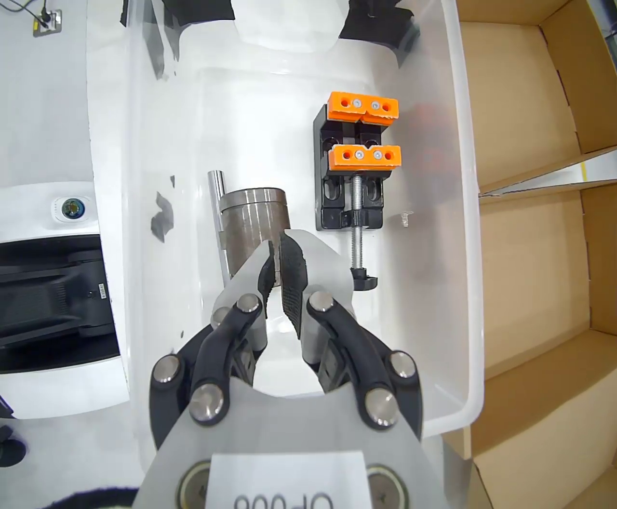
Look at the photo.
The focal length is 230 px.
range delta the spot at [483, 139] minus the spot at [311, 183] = 3.9 centimetres.
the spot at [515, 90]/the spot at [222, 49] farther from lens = The spot at [515, 90].
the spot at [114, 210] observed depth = 19.6 centimetres.
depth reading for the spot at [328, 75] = 22.6 centimetres.
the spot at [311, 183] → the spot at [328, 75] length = 11.2 centimetres.
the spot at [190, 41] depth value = 19.8 centimetres.
